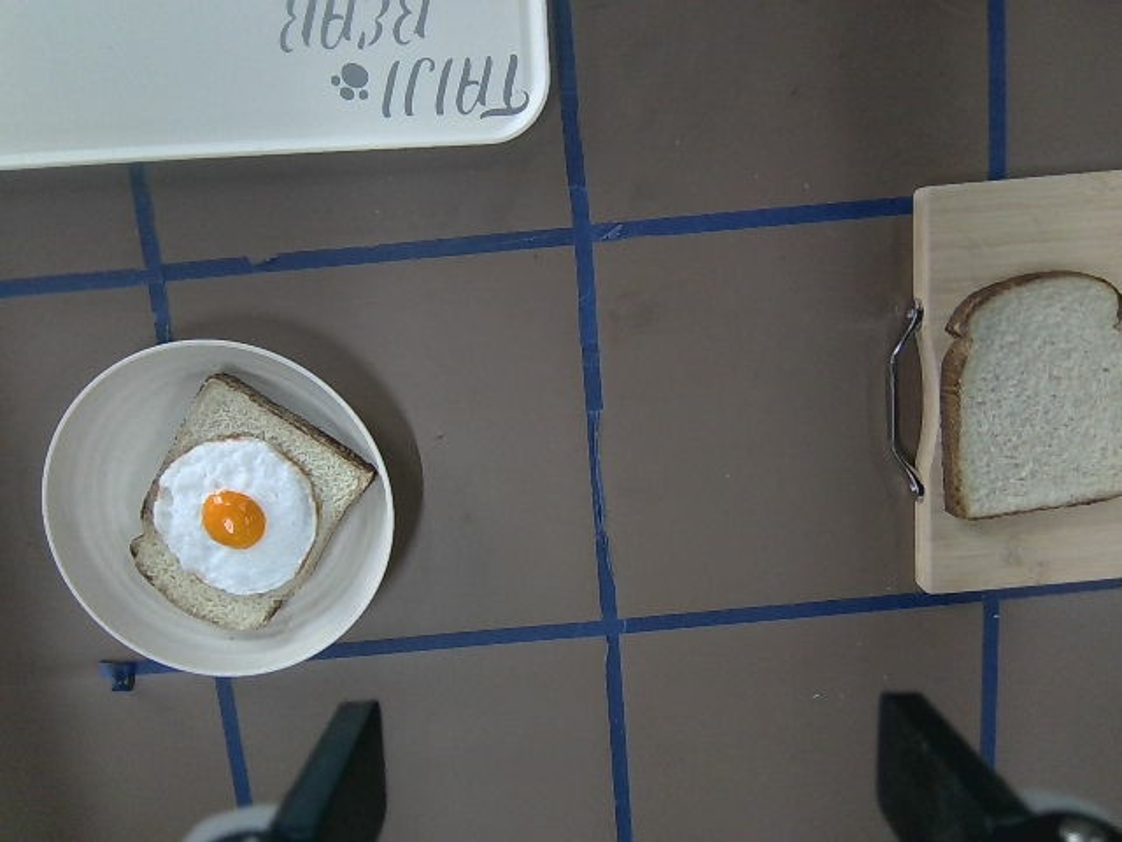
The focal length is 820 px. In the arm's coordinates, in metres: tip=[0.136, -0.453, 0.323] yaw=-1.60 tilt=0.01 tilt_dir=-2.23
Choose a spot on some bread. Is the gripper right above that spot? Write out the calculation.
Bread: pixel (228, 407)
Where the gripper would land: (580, 453)
Error right in the image: about -0.197 m
Error up in the image: about 0.033 m
Image right, in the arm's axes = (cos(yaw), sin(yaw)) = (cos(-1.60), sin(-1.60)) = (-0.029, -1.000)
Image up, in the arm's axes = (-sin(yaw), cos(yaw)) = (1.000, -0.029)
Move = error right * image right + error up * image up = -0.197 * (-0.029, -1.000) + 0.033 * (1.000, -0.029) = (0.039, 0.196) m
New position = tip + move = (0.136, -0.453) + (0.039, 0.196) = (0.175, -0.257) m
Distance to move = sqrt(0.039^2 + 0.196^2) = 0.200 m
Lined up (within 0.02 m)? 0.200 >= 0.02, so no
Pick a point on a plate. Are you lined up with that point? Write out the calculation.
Plate: pixel (114, 434)
Where the gripper would land: (580, 453)
Error right in the image: about -0.270 m
Error up in the image: about 0.018 m
Image right, in the arm's axes = (cos(yaw), sin(yaw)) = (cos(-1.60), sin(-1.60)) = (-0.029, -1.000)
Image up, in the arm's axes = (-sin(yaw), cos(yaw)) = (1.000, -0.029)
Move = error right * image right + error up * image up = -0.270 * (-0.029, -1.000) + 0.018 * (1.000, -0.029) = (0.026, 0.269) m
New position = tip + move = (0.136, -0.453) + (0.026, 0.269) = (0.162, -0.184) m
Distance to move = sqrt(0.026^2 + 0.269^2) = 0.270 m
Lined up (within 0.02 m)? 0.270 >= 0.02, so no
